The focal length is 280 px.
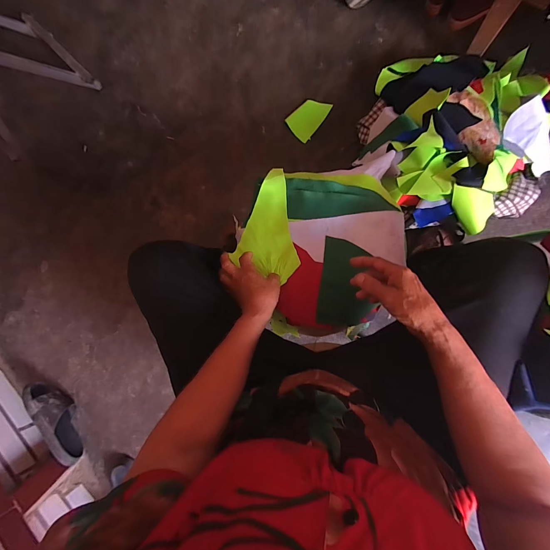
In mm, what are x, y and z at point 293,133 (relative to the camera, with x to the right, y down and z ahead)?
(61, -464, 912)

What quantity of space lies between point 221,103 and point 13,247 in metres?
0.939

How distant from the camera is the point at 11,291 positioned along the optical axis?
1.010 metres

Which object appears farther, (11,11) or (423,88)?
(11,11)

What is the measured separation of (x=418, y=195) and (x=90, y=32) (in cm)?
132.1

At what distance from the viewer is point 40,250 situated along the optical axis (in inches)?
40.22

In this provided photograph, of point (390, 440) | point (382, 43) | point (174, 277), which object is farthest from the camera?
point (382, 43)

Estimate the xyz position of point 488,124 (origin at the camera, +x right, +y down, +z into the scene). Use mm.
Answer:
(538, -381, 703)

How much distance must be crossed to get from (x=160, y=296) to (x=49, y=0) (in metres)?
1.466

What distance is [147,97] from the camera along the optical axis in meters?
0.997

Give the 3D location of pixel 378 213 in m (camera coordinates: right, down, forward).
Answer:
(0.194, -0.116, 0.523)

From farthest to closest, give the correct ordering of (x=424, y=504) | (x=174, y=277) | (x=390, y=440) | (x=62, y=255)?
1. (x=62, y=255)
2. (x=174, y=277)
3. (x=390, y=440)
4. (x=424, y=504)

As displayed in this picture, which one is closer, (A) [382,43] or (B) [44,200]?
(A) [382,43]

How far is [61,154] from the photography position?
1015mm

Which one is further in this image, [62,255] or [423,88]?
[62,255]

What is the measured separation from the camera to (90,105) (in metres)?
1.023

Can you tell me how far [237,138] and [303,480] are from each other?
96.3 cm

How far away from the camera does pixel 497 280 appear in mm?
356

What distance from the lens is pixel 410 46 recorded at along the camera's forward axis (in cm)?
88.8

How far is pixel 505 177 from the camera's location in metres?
0.724

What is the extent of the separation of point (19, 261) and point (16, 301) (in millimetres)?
151

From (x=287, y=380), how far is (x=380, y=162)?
0.470 m

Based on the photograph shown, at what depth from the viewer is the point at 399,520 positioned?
0.210 metres
